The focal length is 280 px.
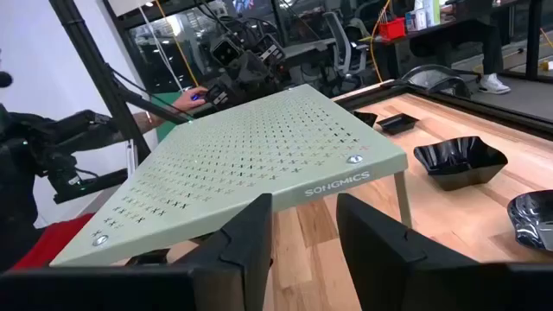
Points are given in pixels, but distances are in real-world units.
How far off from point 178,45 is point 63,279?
379.2 centimetres

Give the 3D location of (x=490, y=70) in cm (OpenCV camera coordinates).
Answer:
(209.9, -86.5, 279.5)

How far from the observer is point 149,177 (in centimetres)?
25.9

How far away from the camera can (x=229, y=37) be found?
1.820 ft

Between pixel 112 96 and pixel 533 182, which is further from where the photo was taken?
pixel 112 96

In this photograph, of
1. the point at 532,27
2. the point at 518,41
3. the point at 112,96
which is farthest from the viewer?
the point at 518,41

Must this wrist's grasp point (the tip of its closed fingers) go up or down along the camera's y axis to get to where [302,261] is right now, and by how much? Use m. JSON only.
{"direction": "down", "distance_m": 0.100}

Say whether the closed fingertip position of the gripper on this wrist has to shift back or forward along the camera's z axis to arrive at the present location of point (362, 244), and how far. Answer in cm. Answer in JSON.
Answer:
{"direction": "back", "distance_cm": 2.9}

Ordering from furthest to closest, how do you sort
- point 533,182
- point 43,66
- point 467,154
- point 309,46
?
point 43,66
point 309,46
point 467,154
point 533,182

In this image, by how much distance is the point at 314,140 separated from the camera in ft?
0.739

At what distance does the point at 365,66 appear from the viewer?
3.244 meters

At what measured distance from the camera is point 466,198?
32.9 centimetres

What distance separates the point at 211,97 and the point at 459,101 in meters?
0.501

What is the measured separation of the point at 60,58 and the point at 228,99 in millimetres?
2384

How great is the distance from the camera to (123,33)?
127.94 inches

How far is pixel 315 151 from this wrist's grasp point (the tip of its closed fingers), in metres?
0.099

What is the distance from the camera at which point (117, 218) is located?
197mm

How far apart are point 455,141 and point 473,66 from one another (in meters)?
3.448

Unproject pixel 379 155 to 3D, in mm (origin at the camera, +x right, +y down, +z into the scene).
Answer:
(60, 0, 172)

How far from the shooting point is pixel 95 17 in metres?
2.974

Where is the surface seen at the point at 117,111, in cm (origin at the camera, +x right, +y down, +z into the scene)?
(-39.8, -10.9, 67.0)

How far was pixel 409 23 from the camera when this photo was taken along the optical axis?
225.7 centimetres

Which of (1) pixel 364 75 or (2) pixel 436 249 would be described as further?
(1) pixel 364 75

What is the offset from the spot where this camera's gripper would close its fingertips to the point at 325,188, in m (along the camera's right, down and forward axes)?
(0.015, 0.001, 0.059)

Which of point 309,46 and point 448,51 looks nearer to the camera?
point 309,46

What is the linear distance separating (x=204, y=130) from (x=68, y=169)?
0.639 metres

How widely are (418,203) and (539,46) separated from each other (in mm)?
3792
